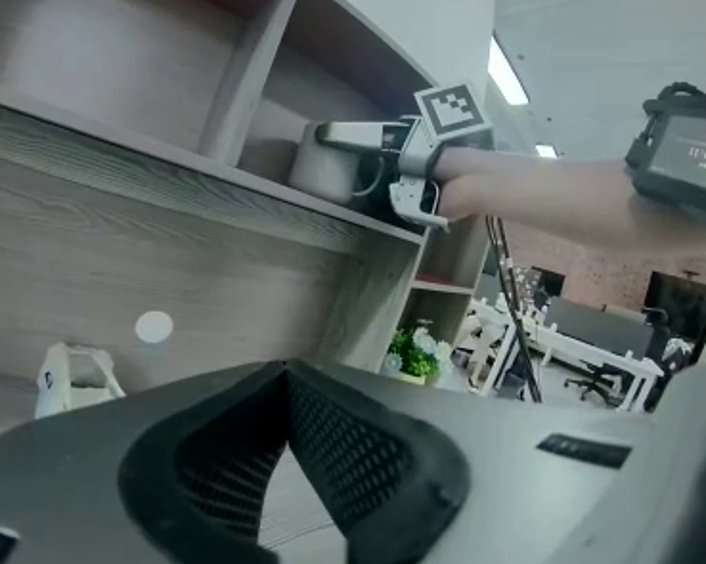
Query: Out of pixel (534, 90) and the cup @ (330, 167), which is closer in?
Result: cup @ (330, 167)
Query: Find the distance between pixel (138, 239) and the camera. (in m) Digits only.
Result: 0.288
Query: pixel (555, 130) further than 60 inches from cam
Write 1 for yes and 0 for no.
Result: 1
